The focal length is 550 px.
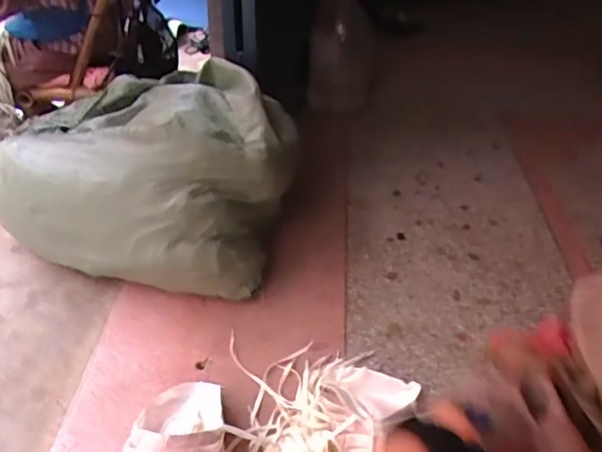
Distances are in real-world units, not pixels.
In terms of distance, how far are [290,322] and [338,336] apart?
0.374 feet

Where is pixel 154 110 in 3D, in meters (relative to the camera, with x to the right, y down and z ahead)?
(-0.301, -0.236, 1.136)

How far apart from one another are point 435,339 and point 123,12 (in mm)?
1114

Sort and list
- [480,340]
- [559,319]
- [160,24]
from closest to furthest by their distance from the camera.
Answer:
[559,319], [480,340], [160,24]

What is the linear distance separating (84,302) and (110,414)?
0.321 m

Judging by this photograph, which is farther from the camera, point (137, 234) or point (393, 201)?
point (393, 201)

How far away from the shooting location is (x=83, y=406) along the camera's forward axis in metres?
1.043

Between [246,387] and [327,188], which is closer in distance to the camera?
[246,387]

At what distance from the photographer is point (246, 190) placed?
119.6 centimetres

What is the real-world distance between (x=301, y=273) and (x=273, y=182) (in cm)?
23.4

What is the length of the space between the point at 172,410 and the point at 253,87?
2.213 ft

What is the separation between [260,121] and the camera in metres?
1.157

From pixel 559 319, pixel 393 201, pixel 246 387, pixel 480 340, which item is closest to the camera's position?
pixel 559 319

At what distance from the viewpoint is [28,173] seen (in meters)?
1.163

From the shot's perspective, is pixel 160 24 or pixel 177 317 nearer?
pixel 177 317

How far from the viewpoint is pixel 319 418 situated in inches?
38.42

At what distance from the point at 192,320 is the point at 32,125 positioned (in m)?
0.663

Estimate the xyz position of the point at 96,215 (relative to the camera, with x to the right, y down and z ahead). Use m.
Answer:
(-0.409, -0.021, 1.111)

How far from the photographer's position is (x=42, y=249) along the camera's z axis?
1.250 m

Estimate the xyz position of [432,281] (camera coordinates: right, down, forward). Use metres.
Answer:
(0.319, 0.134, 1.349)

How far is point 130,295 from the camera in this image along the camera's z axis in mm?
1277

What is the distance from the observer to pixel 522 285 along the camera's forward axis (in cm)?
132.8

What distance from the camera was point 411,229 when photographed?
4.997ft
